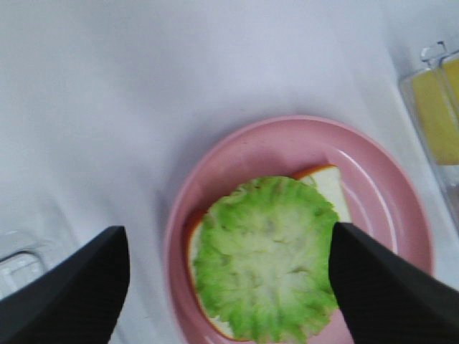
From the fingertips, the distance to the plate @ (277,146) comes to 0.168 m.
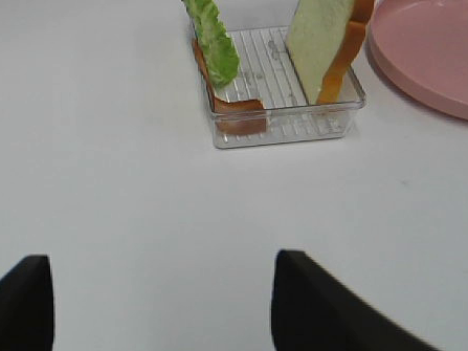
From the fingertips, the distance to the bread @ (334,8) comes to 0.389 m.
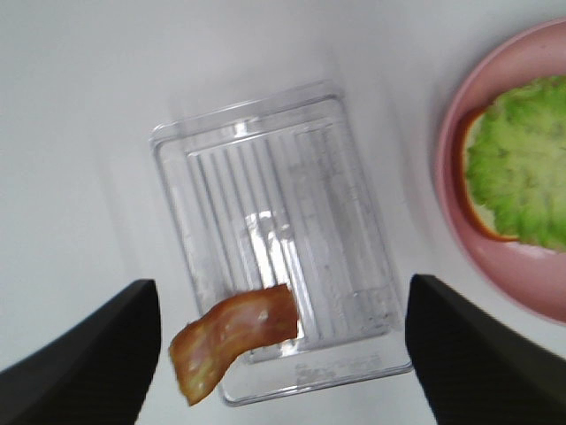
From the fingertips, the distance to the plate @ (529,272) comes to 0.266 m.
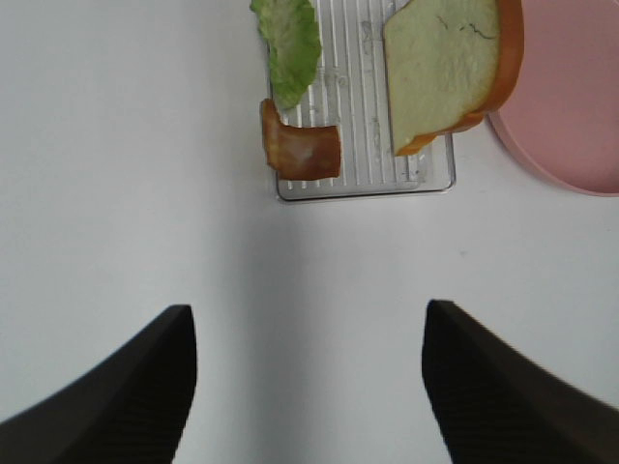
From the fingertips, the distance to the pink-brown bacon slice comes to 0.264 m.
